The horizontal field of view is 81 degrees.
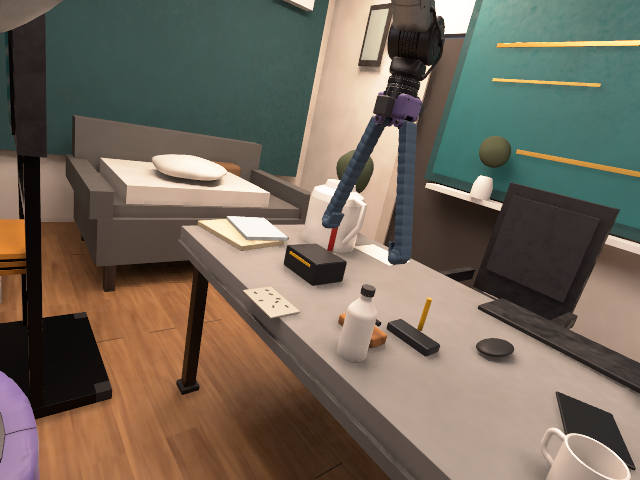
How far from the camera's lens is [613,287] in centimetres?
230.5

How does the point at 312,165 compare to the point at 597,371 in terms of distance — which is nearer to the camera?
the point at 597,371

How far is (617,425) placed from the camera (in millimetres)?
844

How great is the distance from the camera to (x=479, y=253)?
2.972 meters

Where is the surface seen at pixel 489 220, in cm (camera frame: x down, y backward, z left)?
(-15.2, -290.2, -132.4)

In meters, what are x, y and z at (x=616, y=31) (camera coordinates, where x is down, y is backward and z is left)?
(-1.234, -2.200, -1.755)

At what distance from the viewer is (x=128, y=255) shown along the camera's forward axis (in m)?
2.340

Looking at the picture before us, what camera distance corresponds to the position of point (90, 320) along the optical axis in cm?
203.6

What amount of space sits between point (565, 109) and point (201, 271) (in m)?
2.480

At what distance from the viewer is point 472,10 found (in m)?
2.928

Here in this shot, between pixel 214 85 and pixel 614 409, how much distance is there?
12.066 feet

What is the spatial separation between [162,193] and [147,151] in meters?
0.889

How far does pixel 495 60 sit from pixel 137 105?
2.915 metres

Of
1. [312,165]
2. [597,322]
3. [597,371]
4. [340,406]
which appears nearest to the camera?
[340,406]

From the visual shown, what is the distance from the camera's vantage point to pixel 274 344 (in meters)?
0.990

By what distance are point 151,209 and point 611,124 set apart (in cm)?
287.1

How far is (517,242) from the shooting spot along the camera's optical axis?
6.313ft

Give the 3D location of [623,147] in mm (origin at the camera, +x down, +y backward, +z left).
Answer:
(-546, -2193, -1791)

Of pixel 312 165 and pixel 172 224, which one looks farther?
pixel 312 165

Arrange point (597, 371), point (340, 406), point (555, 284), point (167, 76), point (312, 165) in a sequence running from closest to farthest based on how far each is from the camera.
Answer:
1. point (340, 406)
2. point (597, 371)
3. point (555, 284)
4. point (167, 76)
5. point (312, 165)

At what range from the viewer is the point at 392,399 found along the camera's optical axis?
769 mm

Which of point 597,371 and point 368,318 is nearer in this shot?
point 368,318

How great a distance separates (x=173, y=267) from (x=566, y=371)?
2.579m
